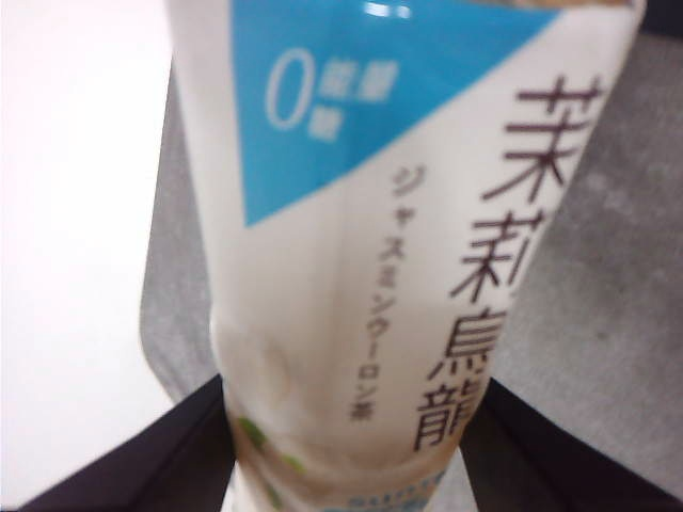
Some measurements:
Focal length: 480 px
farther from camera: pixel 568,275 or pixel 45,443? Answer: Pixel 45,443 is the farther one.
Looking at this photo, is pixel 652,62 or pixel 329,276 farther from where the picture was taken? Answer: Pixel 652,62 is further away.
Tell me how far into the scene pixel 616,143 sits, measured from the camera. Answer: Approximately 25.0cm.
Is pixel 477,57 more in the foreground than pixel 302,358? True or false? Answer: True.
